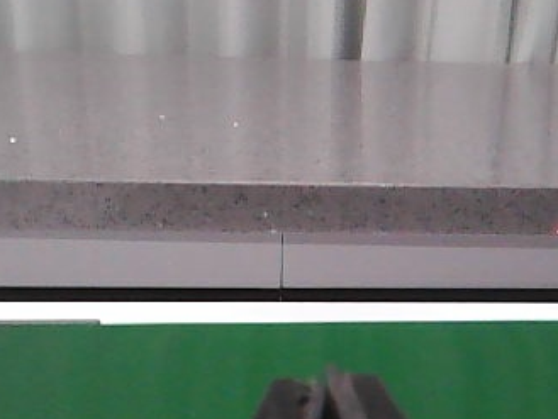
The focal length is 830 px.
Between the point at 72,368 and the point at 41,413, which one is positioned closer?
the point at 41,413

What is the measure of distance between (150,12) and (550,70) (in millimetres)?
537

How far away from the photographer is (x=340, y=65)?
112.9cm

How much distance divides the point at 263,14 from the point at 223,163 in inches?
18.95

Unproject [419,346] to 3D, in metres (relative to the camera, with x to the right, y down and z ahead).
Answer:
(0.074, 0.072, 0.429)

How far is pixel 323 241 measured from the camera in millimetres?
636

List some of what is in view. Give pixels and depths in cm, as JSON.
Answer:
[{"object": "green belt", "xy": [470, 406], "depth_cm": 37.6}]

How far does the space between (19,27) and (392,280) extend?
67.2 cm

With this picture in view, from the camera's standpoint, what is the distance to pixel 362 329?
1.471 ft

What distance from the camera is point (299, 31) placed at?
111.8 cm

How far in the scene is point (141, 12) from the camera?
1107 millimetres

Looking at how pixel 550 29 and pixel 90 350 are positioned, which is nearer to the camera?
pixel 90 350

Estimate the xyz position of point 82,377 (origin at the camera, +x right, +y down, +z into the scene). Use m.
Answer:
(-0.094, 0.081, 0.403)

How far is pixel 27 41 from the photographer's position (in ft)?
3.63

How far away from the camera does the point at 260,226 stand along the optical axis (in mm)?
628

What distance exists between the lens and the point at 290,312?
0.63 metres

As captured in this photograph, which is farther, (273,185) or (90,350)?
(273,185)

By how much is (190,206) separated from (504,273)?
25.1cm
